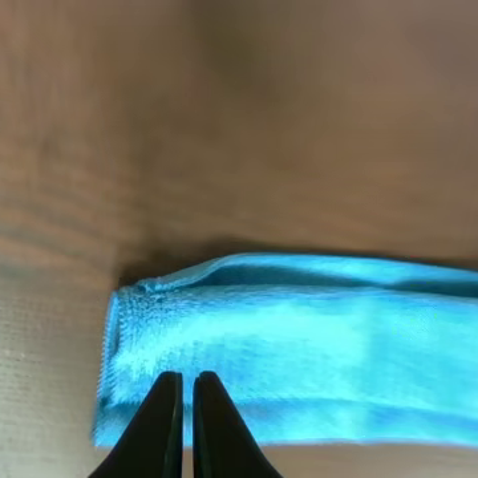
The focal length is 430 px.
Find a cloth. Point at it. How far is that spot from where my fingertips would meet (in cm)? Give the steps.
Where the fingertips would meet: pixel (180, 392), depth ≈ 9.5 cm
Cloth: pixel (365, 351), depth ≈ 29.2 cm
Forward = object depth − fingertip depth = 29.2 − 9.5 = 19.7 cm
Right of the fingertips ≈ 12.4 cm
Down from the fingertips ≈ 4.2 cm
Straight-line distance = √(forward² + right² + down²) = √(19.7² + 12.4² + 4.2²) = 23.7 cm
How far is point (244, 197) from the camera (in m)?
0.276
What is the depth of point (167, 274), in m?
0.262
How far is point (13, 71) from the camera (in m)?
0.235
